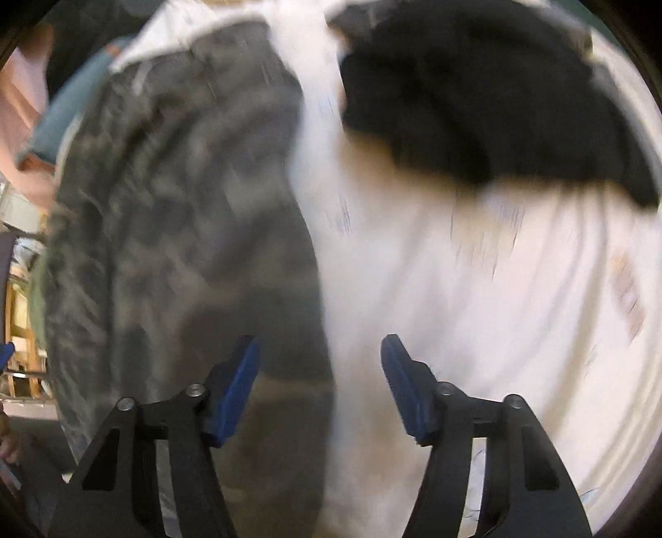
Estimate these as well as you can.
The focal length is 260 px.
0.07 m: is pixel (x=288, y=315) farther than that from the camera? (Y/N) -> Y
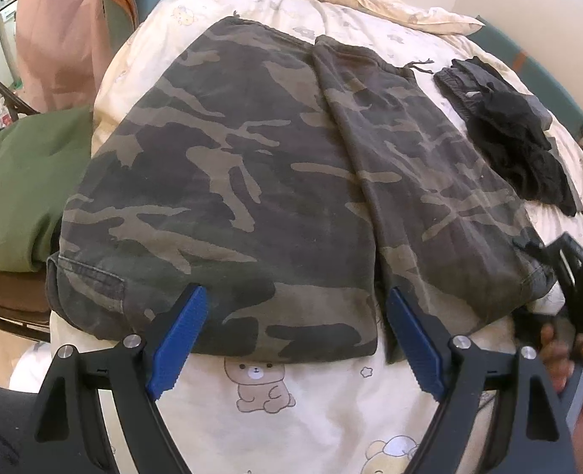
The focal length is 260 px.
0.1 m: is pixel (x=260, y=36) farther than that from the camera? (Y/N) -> Y
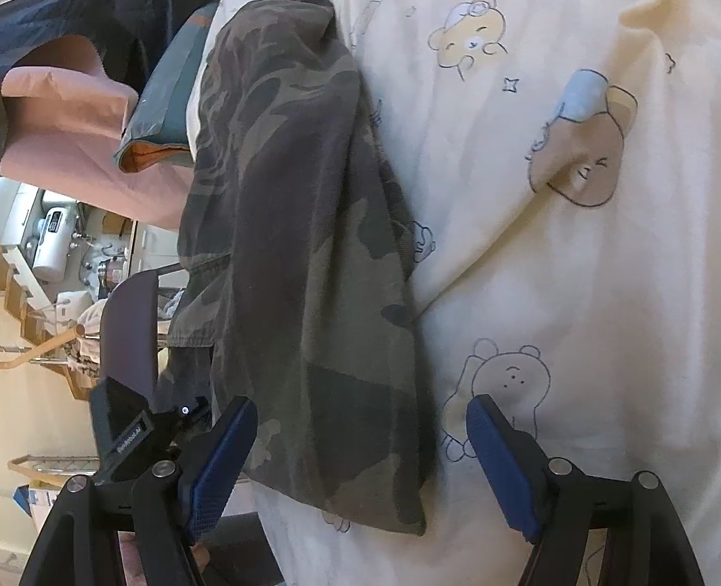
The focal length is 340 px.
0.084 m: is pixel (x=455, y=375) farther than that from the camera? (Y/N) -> Y
